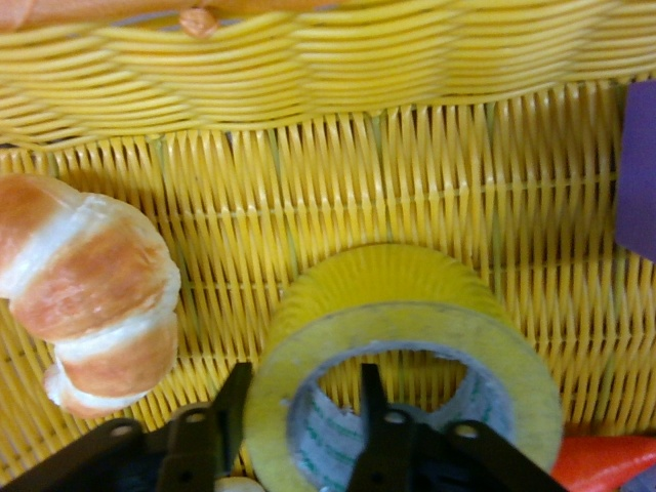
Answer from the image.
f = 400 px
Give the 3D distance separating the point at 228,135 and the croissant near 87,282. approximately 7.4 centimetres
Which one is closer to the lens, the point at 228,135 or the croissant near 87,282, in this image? the croissant near 87,282
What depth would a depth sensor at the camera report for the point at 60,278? approximately 12.6 centimetres
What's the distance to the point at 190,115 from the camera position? approximately 14.5 centimetres
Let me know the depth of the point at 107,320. approximately 13.2 centimetres
